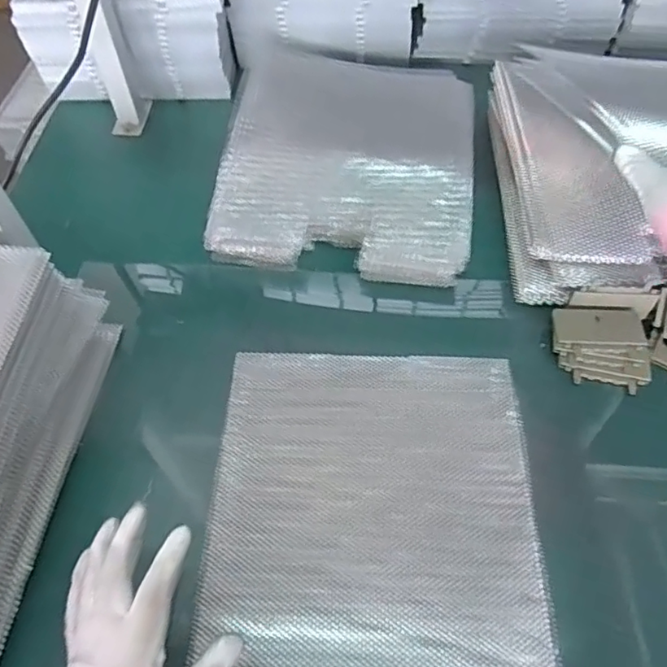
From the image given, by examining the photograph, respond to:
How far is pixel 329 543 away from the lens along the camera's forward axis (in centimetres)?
47.8

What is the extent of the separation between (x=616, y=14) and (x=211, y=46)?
0.555 metres

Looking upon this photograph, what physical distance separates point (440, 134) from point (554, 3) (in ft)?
1.006

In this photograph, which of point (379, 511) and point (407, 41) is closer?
point (379, 511)

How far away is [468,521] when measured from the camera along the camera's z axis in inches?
19.21

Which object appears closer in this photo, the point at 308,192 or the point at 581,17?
the point at 308,192

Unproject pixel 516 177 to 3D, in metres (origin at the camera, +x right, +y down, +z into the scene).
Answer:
(0.206, -0.176, 0.643)

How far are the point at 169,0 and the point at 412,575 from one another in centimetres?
69.9

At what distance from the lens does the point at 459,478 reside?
509 mm

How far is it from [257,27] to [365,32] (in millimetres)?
151

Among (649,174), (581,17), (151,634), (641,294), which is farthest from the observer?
(581,17)

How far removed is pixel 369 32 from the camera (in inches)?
31.34

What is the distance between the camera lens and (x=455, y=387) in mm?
554

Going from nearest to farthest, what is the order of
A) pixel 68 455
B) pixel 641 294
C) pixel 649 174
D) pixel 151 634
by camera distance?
pixel 151 634
pixel 649 174
pixel 68 455
pixel 641 294

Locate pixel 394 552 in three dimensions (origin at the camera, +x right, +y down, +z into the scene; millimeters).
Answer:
(51, 183, 476)

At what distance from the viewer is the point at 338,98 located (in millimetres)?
685

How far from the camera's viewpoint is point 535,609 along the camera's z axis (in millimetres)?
445

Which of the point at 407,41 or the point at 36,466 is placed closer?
the point at 36,466

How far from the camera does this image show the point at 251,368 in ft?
1.847

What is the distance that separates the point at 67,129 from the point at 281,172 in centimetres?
33.7

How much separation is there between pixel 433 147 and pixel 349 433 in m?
0.349

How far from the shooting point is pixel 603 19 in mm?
795

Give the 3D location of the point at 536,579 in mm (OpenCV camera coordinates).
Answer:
(164, 198, 459)
